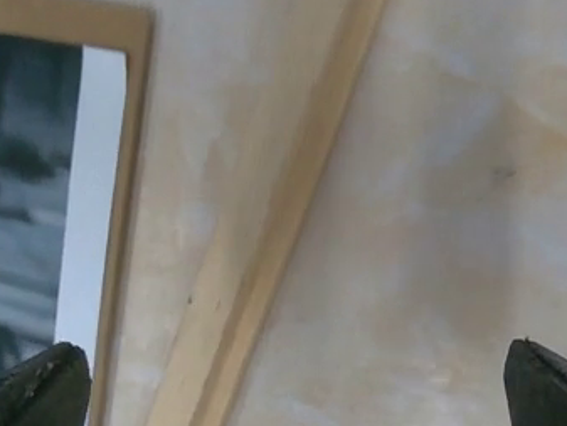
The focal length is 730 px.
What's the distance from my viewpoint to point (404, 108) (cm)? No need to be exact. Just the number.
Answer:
22
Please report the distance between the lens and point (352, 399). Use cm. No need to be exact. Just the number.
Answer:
23
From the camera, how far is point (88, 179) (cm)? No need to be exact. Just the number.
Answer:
25
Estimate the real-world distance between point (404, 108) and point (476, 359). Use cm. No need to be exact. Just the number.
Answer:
8
